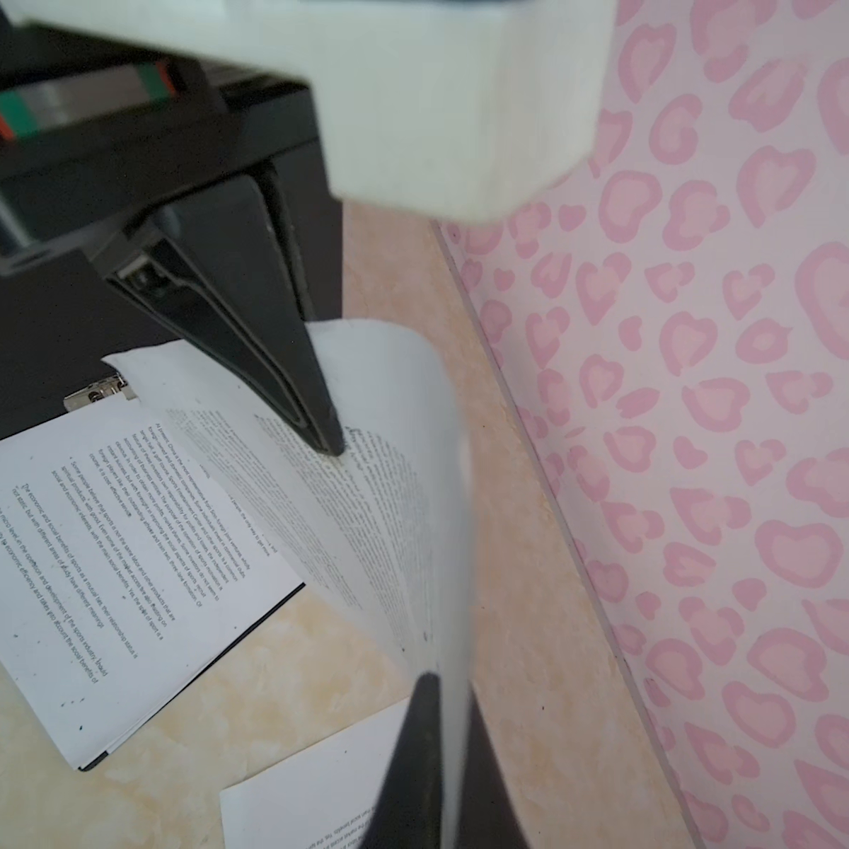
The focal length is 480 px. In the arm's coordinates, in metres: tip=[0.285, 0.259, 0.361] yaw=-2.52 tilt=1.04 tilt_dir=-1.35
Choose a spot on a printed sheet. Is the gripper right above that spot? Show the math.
Printed sheet: pixel (96, 559)
Going straight down, the gripper lands at: (176, 682)
Error right in the image ≈ -0.070 m
Error up in the image ≈ 0.076 m
Image right, in the arm's axes = (cos(yaw), sin(yaw)) = (cos(-2.52), sin(-2.52)) = (-0.813, -0.582)
Image up, in the arm's axes = (-sin(yaw), cos(yaw)) = (0.582, -0.813)
Move = error right * image right + error up * image up = -0.070 * (-0.813, -0.582) + 0.076 * (0.582, -0.813) = (0.101, -0.021) m
Target = tip + move = (0.285, 0.259) + (0.101, -0.021) = (0.386, 0.238) m
Distance to move = sqrt(0.101^2 + (-0.021)^2) = 0.103 m
Lined up (within 0.02 m)? 0.103 >= 0.02, so no
